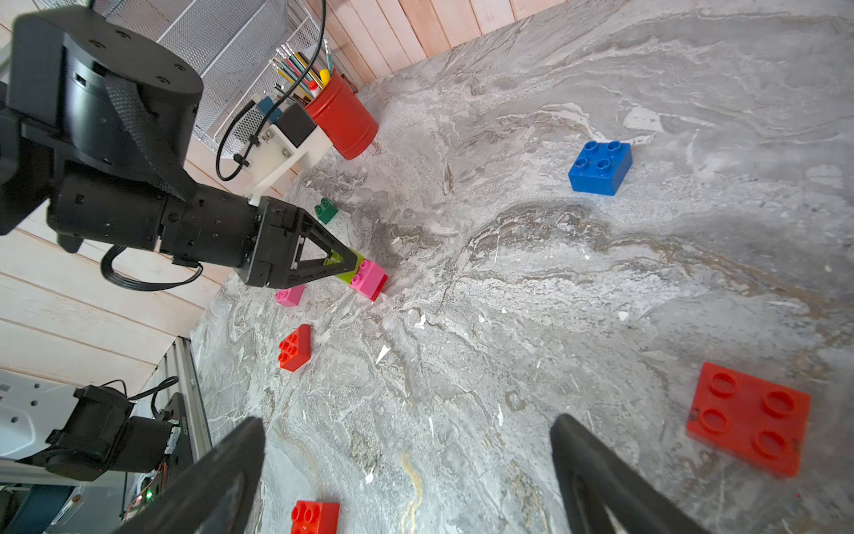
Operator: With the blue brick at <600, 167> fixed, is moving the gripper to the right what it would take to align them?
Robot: yep
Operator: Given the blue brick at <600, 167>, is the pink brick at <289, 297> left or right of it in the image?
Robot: left
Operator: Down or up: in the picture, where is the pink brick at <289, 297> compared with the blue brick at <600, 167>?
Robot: down
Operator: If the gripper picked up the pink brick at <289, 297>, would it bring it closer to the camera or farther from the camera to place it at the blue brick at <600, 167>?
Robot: closer
